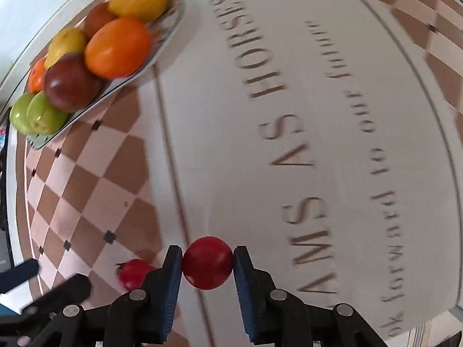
1. If the small red tomato at <207, 262> and the dark brown fruit at <70, 87> were slid sideways until both sat on one line of sight from the camera, which would be hidden behind the other, the small red tomato at <207, 262> or the dark brown fruit at <70, 87>?
the dark brown fruit
2. Is the right half of the image free of the dark brown fruit at <70, 87>?
yes
3. After turning the image a quarter turn clockwise, would the dark brown fruit at <70, 87> sit above or below the small red tomato at <207, 262>?
above
4. If both were identical tools, which would look smaller to this wrist camera, the dark brown fruit at <70, 87> or the small red tomato at <207, 262>?
the dark brown fruit
